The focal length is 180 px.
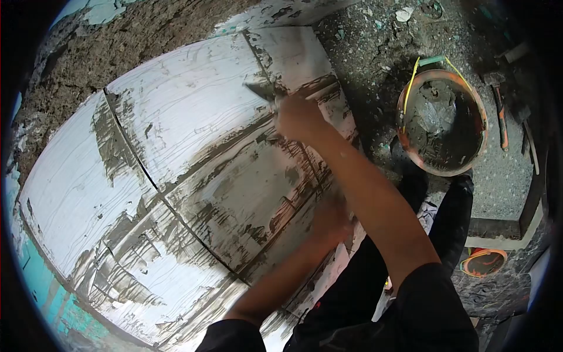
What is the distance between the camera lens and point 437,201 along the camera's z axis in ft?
2.00

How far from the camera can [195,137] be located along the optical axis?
32.0 cm

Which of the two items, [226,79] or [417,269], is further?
[226,79]

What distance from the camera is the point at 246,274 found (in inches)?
15.68

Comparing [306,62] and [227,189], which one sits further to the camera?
[306,62]

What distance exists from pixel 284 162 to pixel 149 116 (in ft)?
1.11

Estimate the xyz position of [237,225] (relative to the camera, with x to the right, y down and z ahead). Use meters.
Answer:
(-0.101, 0.106, 0.384)

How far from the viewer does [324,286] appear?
625 millimetres

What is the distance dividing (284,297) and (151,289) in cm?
28.0

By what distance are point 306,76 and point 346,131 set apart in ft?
0.85

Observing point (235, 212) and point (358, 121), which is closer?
point (235, 212)

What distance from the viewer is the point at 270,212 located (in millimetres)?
441

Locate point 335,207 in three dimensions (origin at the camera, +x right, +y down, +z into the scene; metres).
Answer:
(0.108, 0.061, 0.357)

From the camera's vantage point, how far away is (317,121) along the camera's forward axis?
264mm

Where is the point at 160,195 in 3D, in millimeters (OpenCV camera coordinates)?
(-227, 33, 280)

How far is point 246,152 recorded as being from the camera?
0.39m

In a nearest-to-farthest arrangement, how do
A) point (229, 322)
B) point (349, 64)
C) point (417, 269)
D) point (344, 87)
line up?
point (417, 269) < point (229, 322) < point (349, 64) < point (344, 87)

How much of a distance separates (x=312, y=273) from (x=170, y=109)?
2.073 ft

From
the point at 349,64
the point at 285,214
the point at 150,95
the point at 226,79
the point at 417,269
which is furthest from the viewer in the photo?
the point at 349,64

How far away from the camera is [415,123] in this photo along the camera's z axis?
468 mm

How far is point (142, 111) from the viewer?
0.24m

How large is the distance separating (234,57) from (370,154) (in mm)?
676

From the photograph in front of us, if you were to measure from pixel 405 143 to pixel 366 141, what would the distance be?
0.32 meters
